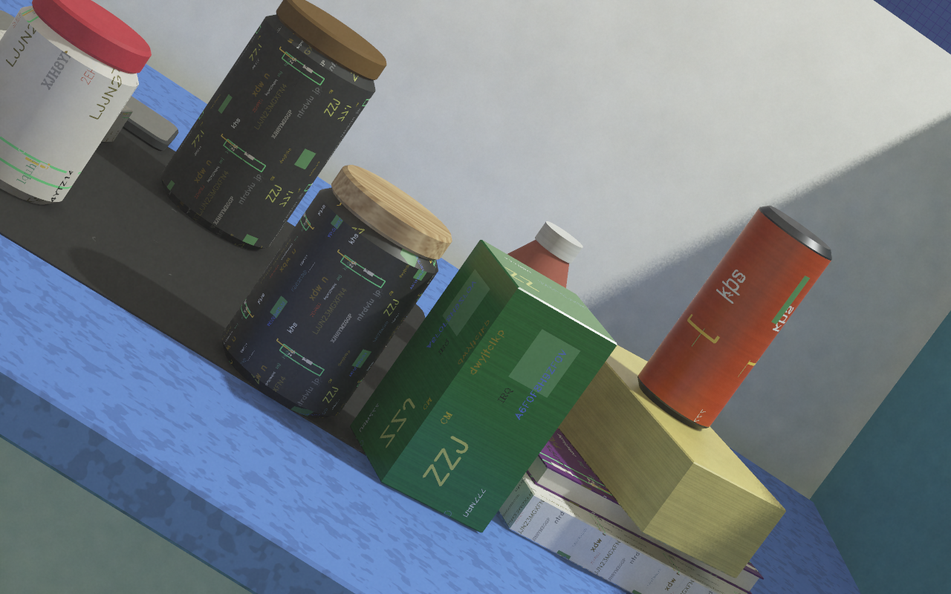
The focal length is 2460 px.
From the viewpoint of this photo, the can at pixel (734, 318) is 1.45 m away.
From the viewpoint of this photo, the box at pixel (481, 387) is 1.31 m away.
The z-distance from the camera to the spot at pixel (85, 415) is 1.12 m.
